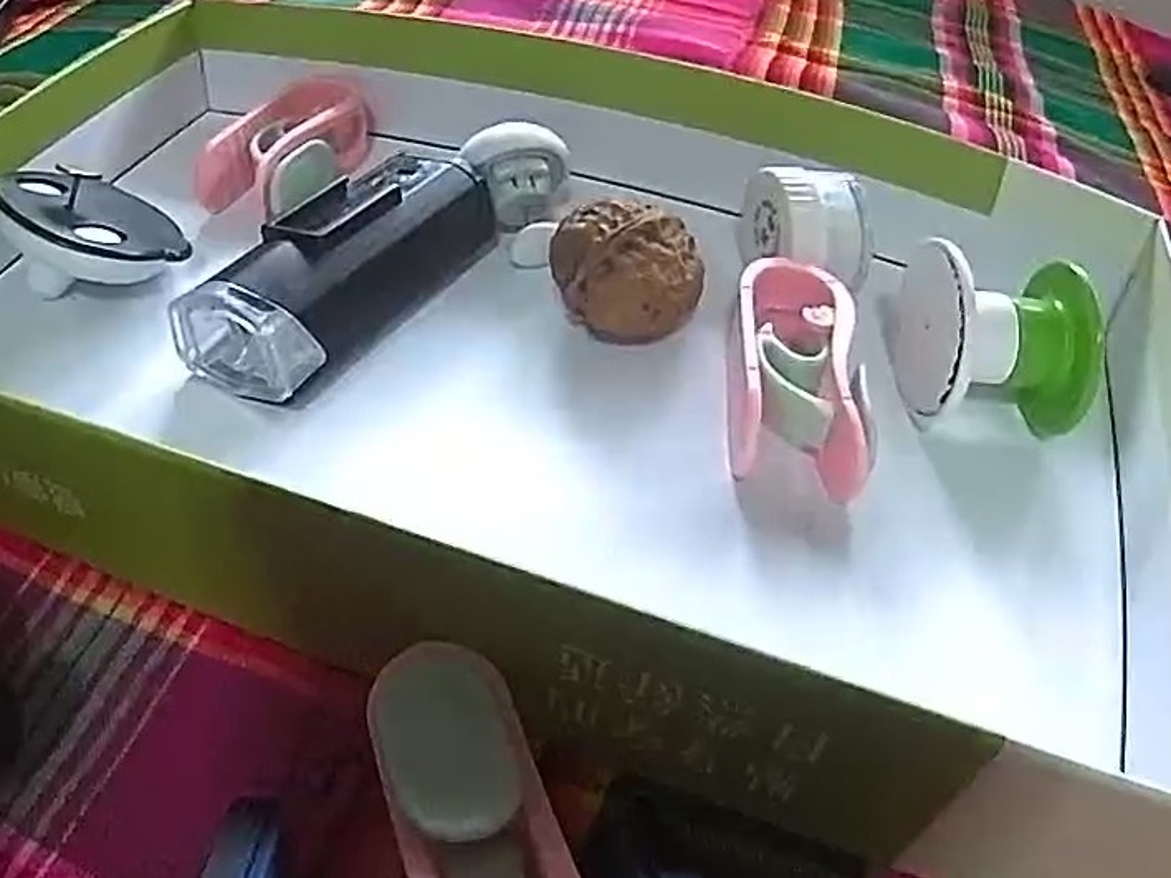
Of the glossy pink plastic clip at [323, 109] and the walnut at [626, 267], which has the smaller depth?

The walnut.

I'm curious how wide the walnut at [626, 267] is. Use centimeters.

About 2.9 centimeters.

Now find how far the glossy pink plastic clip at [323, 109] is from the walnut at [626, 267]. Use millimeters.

About 95 millimeters.

